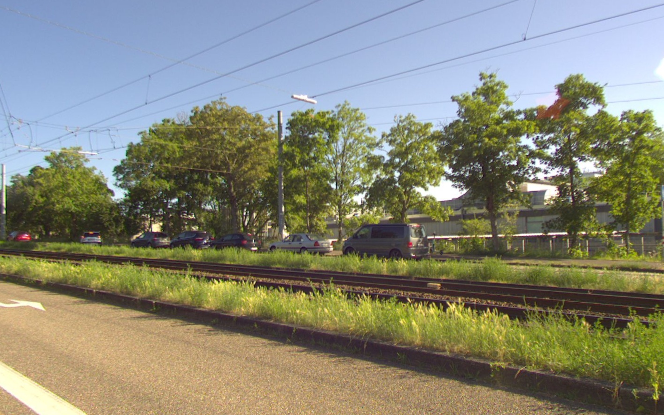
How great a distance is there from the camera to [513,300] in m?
9.67

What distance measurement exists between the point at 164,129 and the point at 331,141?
21.2 meters

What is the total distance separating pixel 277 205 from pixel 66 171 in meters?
38.8

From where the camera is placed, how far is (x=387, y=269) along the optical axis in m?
14.9

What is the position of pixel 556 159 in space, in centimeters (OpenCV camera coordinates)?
(1262, -264, 2646)

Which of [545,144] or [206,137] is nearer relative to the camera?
[545,144]

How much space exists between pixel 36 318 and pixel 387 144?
94.5 ft

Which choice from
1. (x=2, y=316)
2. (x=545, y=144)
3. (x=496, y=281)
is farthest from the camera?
(x=545, y=144)

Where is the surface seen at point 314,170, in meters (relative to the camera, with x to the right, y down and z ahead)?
(-1.41, -2.91, 38.08)

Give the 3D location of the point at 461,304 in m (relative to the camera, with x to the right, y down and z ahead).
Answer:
(2.44, 1.77, 8.78)

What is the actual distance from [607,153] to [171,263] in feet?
73.6

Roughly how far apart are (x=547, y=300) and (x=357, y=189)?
2826 cm

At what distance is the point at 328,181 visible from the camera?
35739 millimetres

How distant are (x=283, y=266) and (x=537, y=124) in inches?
634

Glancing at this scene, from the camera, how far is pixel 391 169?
113 ft

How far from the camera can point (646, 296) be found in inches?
397

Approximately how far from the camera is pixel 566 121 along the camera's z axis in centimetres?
2490

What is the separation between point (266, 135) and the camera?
1755 inches

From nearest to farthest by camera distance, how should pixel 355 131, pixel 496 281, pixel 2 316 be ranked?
pixel 2 316 → pixel 496 281 → pixel 355 131

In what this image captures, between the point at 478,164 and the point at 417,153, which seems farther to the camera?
the point at 417,153

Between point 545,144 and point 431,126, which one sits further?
point 431,126

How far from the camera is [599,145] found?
24.7m

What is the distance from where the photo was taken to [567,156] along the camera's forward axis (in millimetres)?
26983
